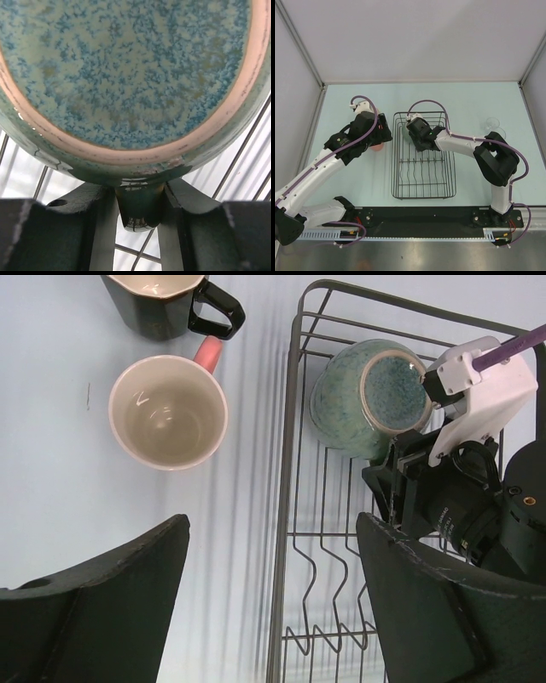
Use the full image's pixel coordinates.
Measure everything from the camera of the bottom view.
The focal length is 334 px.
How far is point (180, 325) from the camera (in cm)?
28.5
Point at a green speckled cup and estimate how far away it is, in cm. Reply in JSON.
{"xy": [350, 402], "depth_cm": 26.8}
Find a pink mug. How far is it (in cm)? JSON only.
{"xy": [168, 414], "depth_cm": 32.2}
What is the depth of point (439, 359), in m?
0.200
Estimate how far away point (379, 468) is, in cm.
30.3
